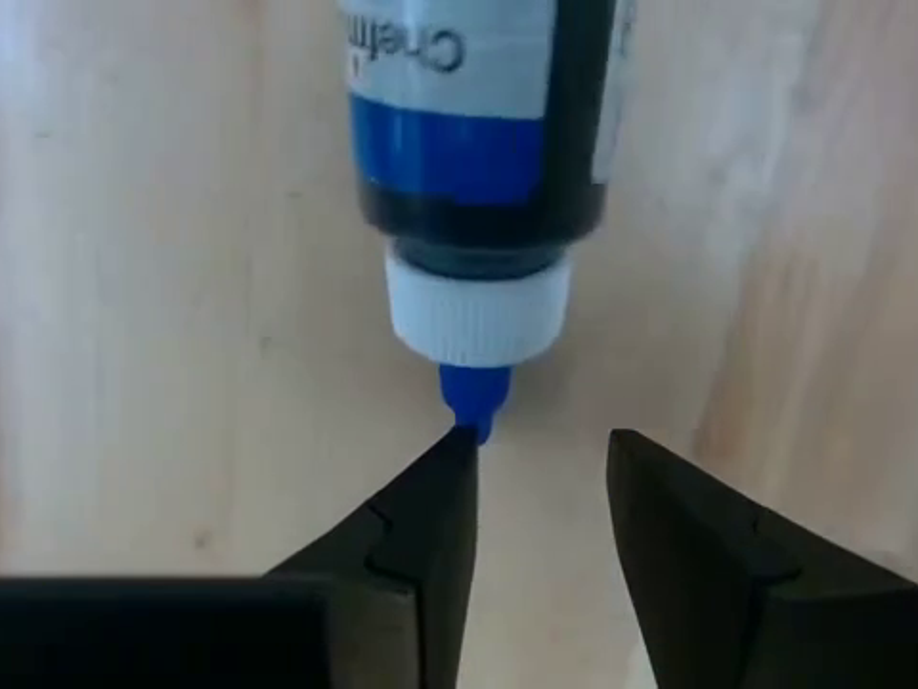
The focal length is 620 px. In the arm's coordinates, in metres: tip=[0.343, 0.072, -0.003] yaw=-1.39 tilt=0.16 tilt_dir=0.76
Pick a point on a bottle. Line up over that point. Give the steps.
Bottle: pixel (488, 77)
Spot straight below the gripper: (545, 435)
Offset right in the image ≈ -0.008 m
Offset up in the image ≈ 0.056 m
Image right, in the arm's axes = (cos(yaw), sin(yaw)) = (cos(-1.39), sin(-1.39)) = (0.180, -0.984)
Image up, in the arm's axes = (-sin(yaw), cos(yaw)) = (0.984, 0.180)
Move = offset right × image right + offset up × image up = -0.008 × (0.180, -0.984) + 0.056 × (0.984, 0.180) = (0.054, 0.018) m
Target = tip + move = (0.343, 0.072) + (0.054, 0.018) = (0.397, 0.090) m
Length of the move = √(0.054² + 0.018²) = 0.057 m
Lined up before moving (within 0.02 m)? 0.057 ≥ 0.02, so no
